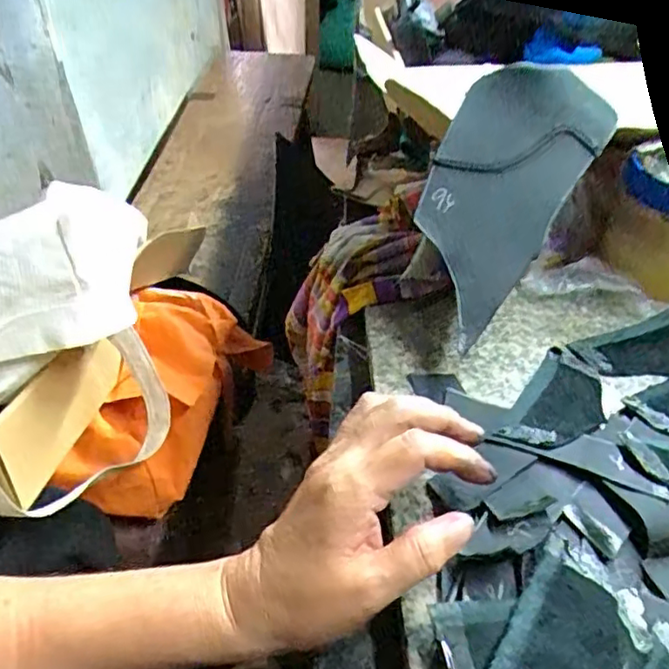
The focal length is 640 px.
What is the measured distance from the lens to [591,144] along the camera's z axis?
39.1cm

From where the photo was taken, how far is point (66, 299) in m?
0.451

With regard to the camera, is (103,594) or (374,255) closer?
(103,594)

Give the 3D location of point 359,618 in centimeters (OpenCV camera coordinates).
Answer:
(1.1, 12.0, 27.1)

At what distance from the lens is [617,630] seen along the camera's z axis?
10.44 inches

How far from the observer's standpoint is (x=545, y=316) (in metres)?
0.435

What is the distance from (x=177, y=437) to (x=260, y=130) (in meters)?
1.044

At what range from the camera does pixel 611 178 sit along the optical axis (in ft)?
1.432

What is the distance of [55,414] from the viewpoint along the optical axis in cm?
51.9

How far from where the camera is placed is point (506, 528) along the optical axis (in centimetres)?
30.4

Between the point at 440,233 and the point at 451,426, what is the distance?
0.131m

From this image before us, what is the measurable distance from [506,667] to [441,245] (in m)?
0.230

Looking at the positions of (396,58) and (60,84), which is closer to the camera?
(396,58)

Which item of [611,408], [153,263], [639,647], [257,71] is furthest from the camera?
[257,71]

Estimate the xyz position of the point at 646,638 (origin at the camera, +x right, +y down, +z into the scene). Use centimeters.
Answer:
(12.9, 12.6, 26.4)

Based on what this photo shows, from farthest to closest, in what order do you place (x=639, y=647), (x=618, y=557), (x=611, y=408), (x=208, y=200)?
(x=208, y=200) → (x=611, y=408) → (x=618, y=557) → (x=639, y=647)

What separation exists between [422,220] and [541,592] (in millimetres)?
214

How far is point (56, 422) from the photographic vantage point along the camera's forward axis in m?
0.522

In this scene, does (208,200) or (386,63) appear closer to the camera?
(386,63)

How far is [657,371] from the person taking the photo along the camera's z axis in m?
0.398

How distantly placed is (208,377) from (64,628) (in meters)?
0.347

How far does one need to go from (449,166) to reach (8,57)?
85.0 cm

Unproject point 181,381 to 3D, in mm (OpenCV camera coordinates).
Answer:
(-148, 45, 618)
